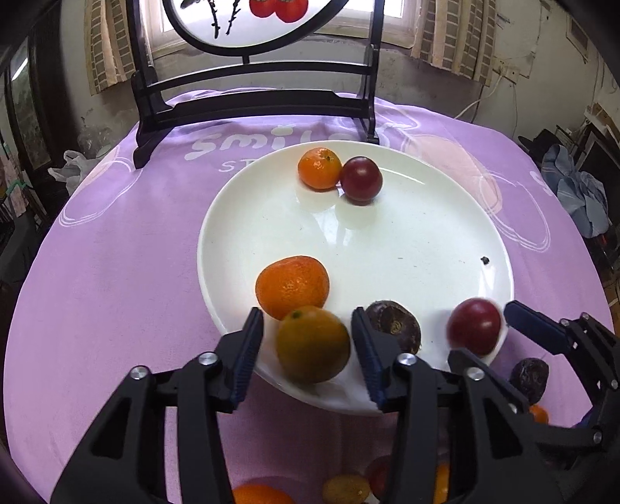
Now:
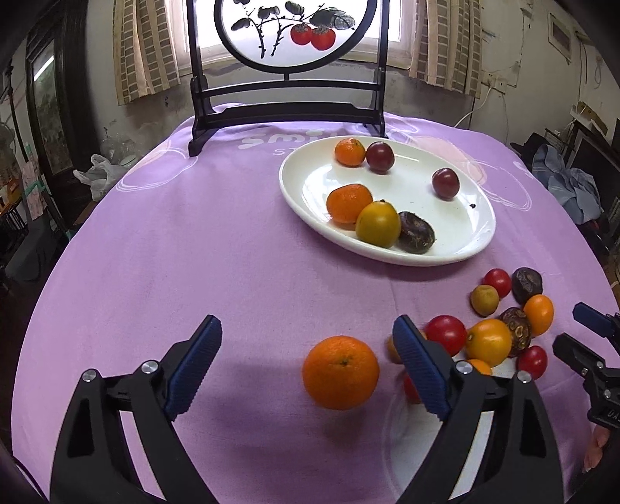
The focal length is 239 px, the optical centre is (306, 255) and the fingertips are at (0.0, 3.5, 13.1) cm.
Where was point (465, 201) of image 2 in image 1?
[476, 250]
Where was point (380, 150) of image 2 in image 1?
[361, 170]
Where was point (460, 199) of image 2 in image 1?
[468, 247]
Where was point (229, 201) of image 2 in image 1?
[152, 253]
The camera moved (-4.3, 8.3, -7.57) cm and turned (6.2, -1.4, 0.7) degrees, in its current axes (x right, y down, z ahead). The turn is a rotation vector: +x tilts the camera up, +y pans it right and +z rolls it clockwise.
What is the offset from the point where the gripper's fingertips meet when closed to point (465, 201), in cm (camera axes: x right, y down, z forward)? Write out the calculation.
Same point in image 1: (476, 250)
Lens distortion: too large to triangulate
Estimated depth ≈ 25.5 cm
Right of the camera ≈ 20.8 cm
Down from the camera ≈ -7.1 cm
Offset = (right, down, depth) - fingertips = (20.8, -7.1, 25.5) - (0.0, 3.5, 13.1) = (20.8, -10.6, 12.4) cm
Between the fingers? no
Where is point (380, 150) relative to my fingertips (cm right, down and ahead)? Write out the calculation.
Same point in image 1: (361, 170)
Lens distortion: too large to triangulate
Estimated depth ≈ 28.0 cm
Right of the camera ≈ 9.7 cm
Down from the camera ≈ -13.7 cm
Offset = (right, down, depth) - fingertips = (9.7, -13.7, 28.0) - (0.0, 3.5, 13.1) = (9.7, -17.2, 14.9) cm
Between the fingers? no
